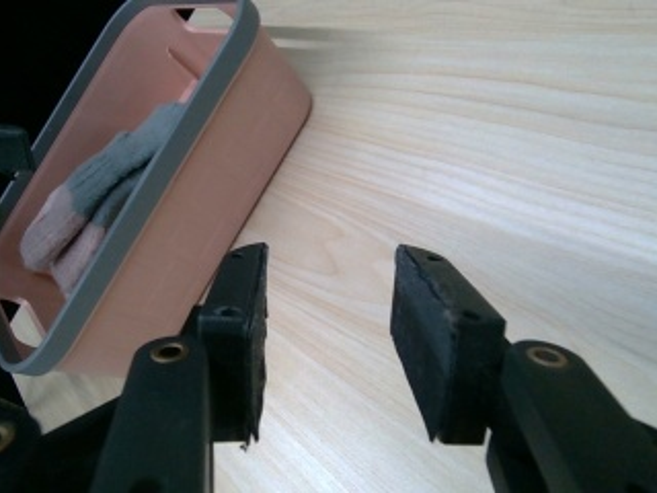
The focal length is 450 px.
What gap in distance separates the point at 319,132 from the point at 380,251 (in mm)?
107

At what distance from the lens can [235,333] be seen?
71 millimetres

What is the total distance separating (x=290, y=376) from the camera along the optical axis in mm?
249

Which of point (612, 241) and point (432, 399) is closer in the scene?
point (432, 399)

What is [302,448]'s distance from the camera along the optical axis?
0.754ft

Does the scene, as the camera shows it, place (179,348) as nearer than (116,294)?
Yes

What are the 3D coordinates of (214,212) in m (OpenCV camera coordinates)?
(-0.074, -0.022, 0.284)

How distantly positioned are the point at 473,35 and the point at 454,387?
253 millimetres

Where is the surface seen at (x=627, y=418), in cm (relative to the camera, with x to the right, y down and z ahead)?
(3.7, 2.2, 6.0)

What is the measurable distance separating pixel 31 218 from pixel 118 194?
14.6cm

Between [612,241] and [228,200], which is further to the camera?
[228,200]

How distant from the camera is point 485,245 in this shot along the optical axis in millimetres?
221

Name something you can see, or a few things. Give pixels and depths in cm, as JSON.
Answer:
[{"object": "bin", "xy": [161, 206], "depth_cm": 25.0}, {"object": "glove", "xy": [113, 171], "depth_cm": 27.4}]

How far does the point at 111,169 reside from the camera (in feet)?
0.914

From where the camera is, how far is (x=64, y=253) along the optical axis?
0.284 m

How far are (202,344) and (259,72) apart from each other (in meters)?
0.233

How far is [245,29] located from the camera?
24.9cm

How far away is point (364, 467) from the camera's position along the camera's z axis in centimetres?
21.1
